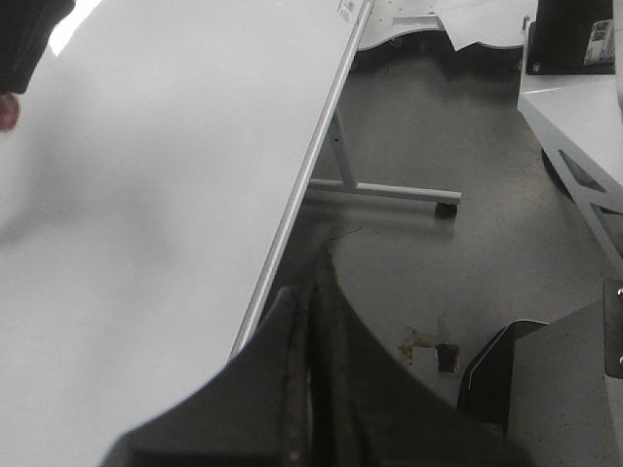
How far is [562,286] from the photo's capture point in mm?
1136

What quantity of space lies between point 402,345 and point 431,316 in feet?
0.335

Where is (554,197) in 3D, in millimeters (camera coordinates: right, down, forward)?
(638, -95, 1261)

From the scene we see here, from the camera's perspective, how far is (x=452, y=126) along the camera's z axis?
146.4cm

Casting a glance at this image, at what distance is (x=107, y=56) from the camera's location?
0.437m

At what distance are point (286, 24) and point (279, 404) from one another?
1.920 feet

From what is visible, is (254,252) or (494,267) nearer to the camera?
(254,252)

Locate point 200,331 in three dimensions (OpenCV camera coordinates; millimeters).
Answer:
(-105, 92, 456)

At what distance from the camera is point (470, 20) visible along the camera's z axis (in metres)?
1.447

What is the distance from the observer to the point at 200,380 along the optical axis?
45.0 cm

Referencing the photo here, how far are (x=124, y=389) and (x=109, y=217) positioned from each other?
0.146m

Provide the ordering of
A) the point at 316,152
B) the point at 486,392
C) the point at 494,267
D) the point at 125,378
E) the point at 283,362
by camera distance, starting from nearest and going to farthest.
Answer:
the point at 283,362, the point at 125,378, the point at 316,152, the point at 486,392, the point at 494,267

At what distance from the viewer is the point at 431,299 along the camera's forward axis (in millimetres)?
1195

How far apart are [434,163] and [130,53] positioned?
1.100 metres

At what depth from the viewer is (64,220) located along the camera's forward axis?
1.310 ft

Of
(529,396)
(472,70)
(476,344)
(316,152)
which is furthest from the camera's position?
(472,70)

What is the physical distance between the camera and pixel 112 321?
411 millimetres

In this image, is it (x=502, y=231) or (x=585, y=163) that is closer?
(x=585, y=163)

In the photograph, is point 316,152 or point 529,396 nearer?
point 316,152

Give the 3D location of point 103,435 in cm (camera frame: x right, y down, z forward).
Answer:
(-16.6, 16.1, 39.3)

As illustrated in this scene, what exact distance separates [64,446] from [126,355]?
0.251 feet

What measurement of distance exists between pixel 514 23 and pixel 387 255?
2.603ft

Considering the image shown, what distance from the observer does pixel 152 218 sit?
44.4 cm
